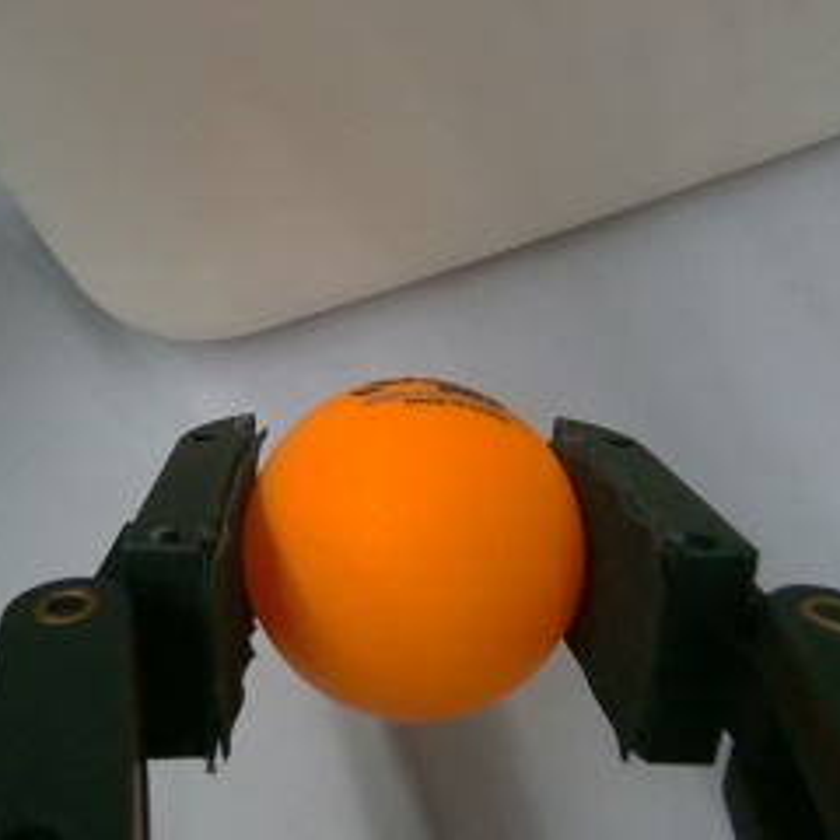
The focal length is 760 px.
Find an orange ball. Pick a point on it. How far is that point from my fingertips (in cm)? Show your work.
Where the fingertips would meet: at (387, 464), depth: about 11.2 cm
Orange ball: at (414, 547), depth: about 6.7 cm
Forward = object depth - fingertip depth = 6.7 - 11.2 = -4.5 cm
Right of the fingertips: about -0.1 cm
Down from the fingertips: about 0.5 cm
Total distance = sqrt(forward^2 + right^2 + down^2) = sqrt((-4.5)^2 + (-0.1)^2 + 0.5^2) = 4.5 cm
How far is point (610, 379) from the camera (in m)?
0.158
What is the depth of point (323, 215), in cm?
13.7
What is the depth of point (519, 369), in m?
0.161
